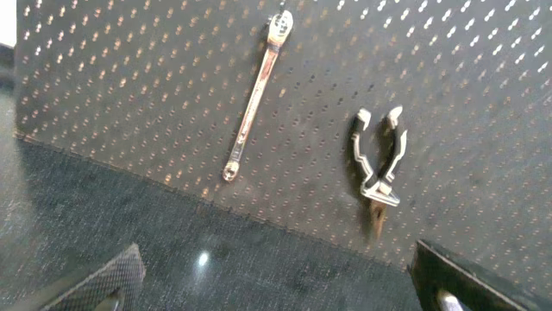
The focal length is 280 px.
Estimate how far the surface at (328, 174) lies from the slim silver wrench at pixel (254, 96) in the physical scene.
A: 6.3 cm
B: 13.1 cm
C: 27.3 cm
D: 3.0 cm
B
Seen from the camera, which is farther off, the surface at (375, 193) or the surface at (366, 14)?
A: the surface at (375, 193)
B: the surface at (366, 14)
A
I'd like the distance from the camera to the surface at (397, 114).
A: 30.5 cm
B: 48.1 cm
A
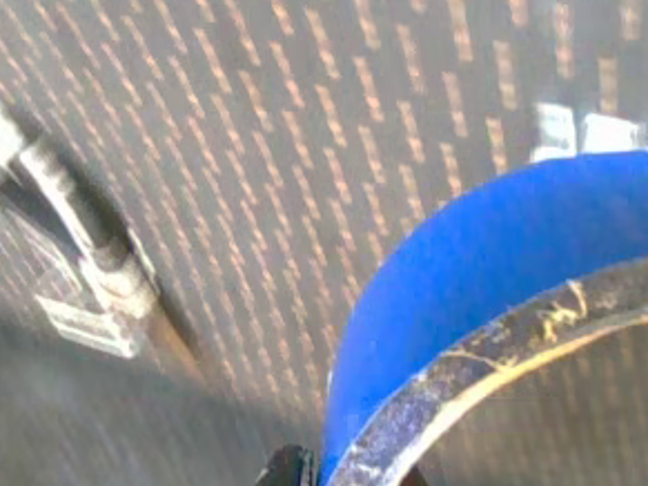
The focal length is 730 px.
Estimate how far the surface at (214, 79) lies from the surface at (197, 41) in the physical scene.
1.4 cm.
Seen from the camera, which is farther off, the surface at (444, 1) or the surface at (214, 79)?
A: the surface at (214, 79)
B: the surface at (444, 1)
A
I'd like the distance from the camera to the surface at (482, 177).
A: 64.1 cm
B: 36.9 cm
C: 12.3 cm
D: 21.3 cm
D
